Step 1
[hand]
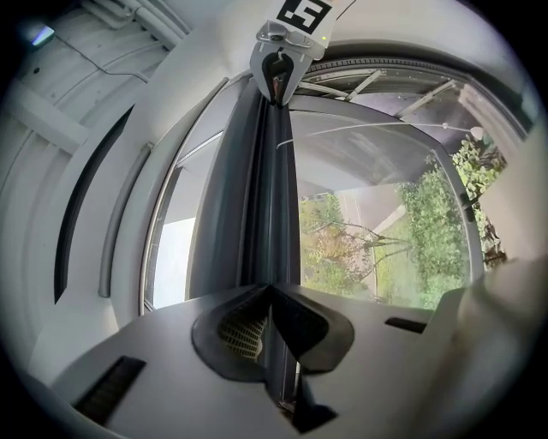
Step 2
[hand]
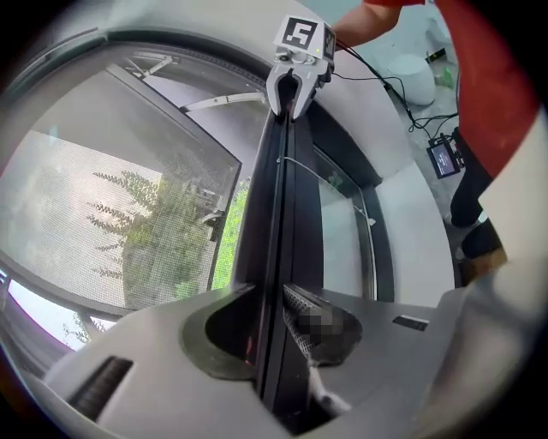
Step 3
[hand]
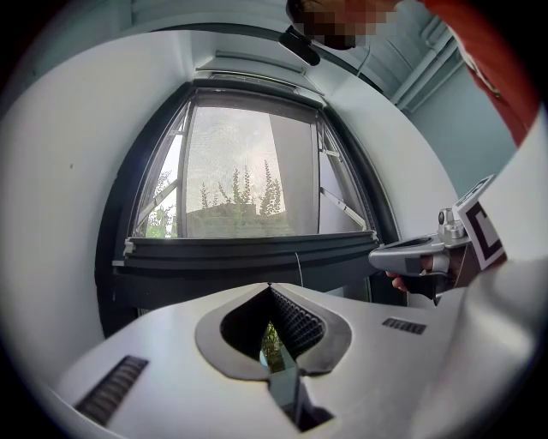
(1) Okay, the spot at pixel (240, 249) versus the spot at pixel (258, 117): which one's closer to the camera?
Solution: The spot at pixel (240, 249).
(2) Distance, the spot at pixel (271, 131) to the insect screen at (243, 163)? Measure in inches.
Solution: 9.5 inches.
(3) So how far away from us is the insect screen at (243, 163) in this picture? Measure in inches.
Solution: 22.5 inches.
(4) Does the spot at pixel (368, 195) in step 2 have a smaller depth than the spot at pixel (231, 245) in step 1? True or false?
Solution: False.
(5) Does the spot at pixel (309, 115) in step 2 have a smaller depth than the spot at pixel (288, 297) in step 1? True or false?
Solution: False.
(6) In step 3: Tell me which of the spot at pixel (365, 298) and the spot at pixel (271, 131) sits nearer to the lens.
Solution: The spot at pixel (365, 298).
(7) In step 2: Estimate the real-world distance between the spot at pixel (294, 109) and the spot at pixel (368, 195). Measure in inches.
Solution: 27.0 inches.
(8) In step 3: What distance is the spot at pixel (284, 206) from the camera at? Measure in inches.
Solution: 25.4 inches.
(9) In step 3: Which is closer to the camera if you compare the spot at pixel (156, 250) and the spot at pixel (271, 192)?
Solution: The spot at pixel (156, 250).
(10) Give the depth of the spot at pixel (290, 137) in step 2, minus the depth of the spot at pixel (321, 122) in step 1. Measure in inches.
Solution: -7.2 inches.
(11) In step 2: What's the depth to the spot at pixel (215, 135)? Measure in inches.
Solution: 18.8 inches.
